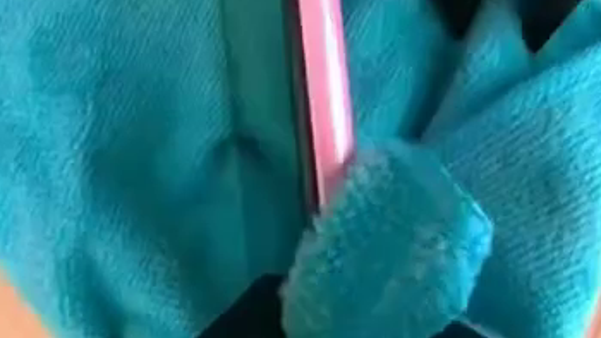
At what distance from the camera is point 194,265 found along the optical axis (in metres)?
0.132

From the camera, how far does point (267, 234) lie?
0.132 metres

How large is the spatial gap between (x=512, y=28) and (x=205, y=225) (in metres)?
0.085

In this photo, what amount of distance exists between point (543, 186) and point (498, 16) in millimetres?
41

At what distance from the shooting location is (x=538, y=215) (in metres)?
0.117

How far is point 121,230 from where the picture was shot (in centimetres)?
13.2

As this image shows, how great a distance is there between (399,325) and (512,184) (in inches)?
2.12

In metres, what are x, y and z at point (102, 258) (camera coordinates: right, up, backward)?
(-0.048, -0.022, -0.132)

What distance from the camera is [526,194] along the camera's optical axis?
0.389ft

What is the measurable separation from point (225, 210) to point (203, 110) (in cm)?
2.5

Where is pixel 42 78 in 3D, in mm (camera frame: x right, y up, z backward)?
(-63, 22, -135)

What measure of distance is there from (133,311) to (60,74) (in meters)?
0.060

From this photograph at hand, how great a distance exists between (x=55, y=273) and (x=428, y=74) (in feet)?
0.333

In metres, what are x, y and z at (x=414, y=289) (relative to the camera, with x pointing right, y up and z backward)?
(0.015, -0.016, -0.075)

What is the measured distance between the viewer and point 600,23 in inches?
5.12

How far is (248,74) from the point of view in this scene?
5.26 inches

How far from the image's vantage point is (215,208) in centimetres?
13.5

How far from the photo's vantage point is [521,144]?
0.120m
